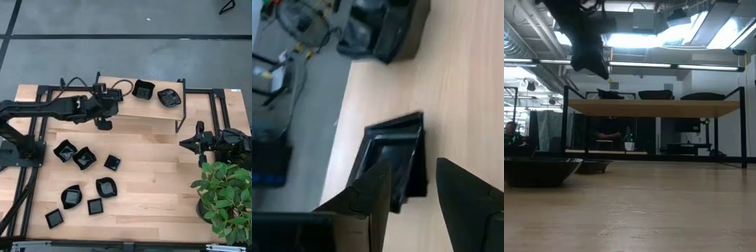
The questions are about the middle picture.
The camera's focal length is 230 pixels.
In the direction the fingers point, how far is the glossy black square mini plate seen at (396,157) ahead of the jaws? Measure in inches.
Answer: 2.5
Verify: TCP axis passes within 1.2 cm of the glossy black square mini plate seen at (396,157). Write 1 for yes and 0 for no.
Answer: 0
